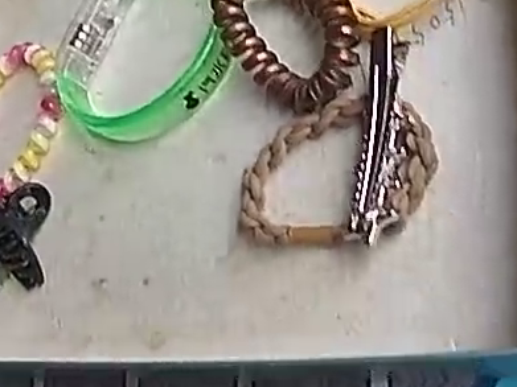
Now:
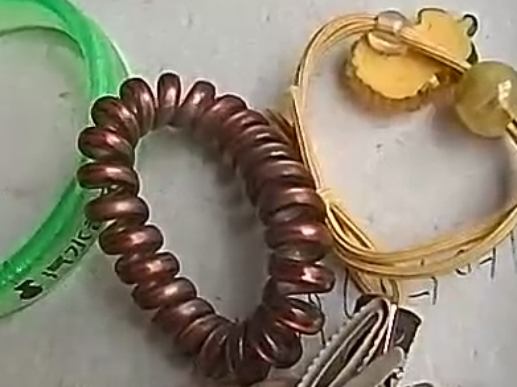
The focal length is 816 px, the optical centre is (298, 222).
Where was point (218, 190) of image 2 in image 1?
[293, 24]
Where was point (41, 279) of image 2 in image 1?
[198, 92]
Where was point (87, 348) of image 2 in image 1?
[228, 129]
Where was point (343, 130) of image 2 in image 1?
out of view
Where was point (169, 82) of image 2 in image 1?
out of view
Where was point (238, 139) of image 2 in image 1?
out of view
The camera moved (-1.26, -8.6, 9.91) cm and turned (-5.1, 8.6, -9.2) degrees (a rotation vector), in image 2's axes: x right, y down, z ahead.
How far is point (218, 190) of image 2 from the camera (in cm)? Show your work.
In image 1: (293, 24)
Lens distortion: small
Without the rotation = (293, 24) rotated by (5.1, -8.6, 9.2) degrees = (207, -65)
Disparity in y = -65 - 190 = -255 px
Pixels from centre = -65 - 222 = -287 px
Depth = (focal length · move down - pixels from centre · move ahead) / disparity = (816 · (-8.6) - (-287) · 9.91) / (-255) = (-7017.6 - (-2844.17)) / (-255) = -4173.43 / (-255) = 16.4 cm
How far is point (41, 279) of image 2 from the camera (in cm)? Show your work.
In image 1: (198, 92)
Lens distortion: too large to triangulate
Depth by eye ≈ 15.7 cm
